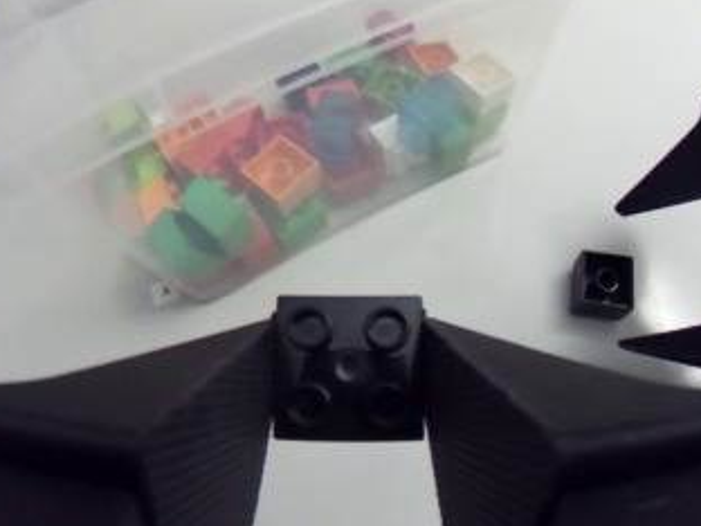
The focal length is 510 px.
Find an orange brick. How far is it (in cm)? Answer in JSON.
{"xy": [281, 169], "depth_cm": 21.3}
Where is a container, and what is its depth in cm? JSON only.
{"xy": [261, 34], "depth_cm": 13.8}
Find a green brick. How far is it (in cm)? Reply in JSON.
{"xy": [212, 203], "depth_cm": 20.8}
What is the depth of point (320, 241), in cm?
29.8
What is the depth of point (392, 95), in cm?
20.9
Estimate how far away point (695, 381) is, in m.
0.227
